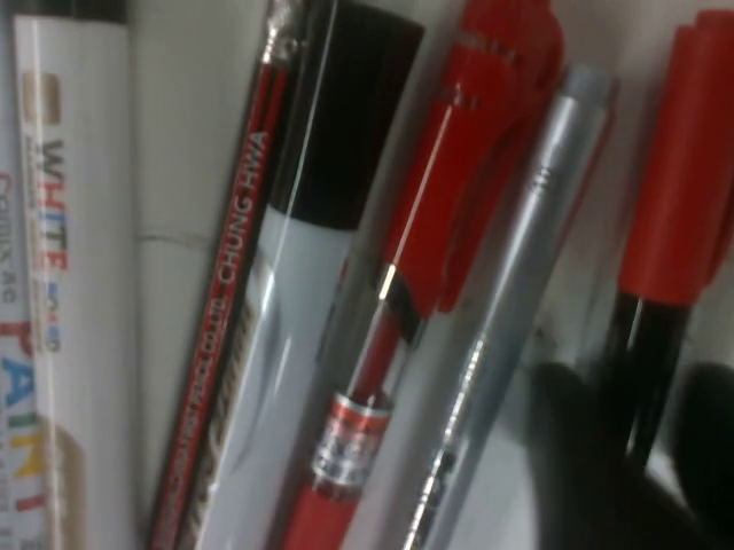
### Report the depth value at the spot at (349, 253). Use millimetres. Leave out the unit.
117

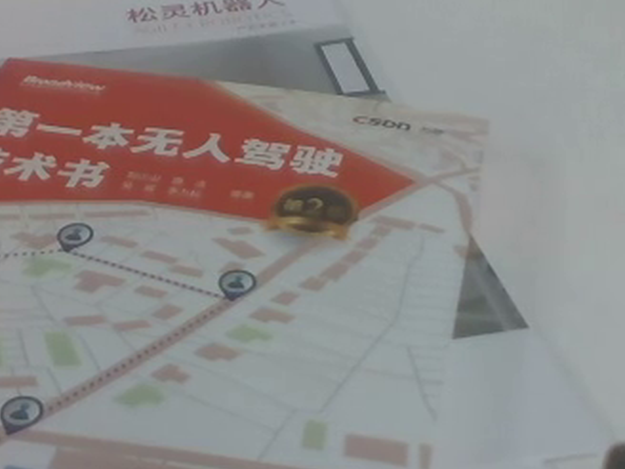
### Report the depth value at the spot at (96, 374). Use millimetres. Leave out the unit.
290

